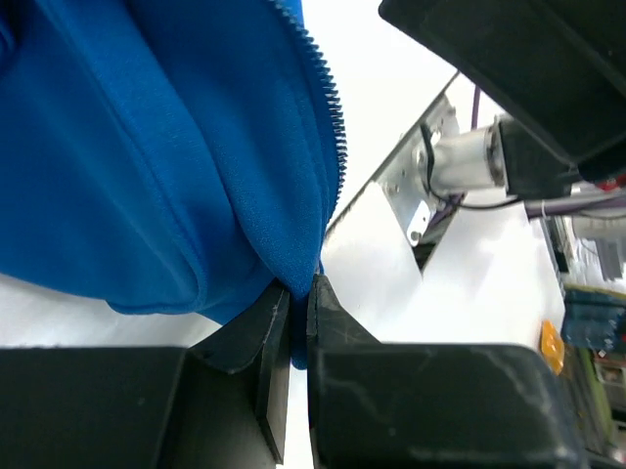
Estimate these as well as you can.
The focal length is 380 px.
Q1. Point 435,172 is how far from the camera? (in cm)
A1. roughly 41.6 cm

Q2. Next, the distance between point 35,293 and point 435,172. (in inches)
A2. roughly 14.5 in

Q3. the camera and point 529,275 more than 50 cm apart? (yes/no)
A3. yes

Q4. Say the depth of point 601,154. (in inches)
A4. roughly 4.8 in

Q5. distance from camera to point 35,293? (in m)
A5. roughly 0.174 m

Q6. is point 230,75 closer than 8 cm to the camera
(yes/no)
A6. no

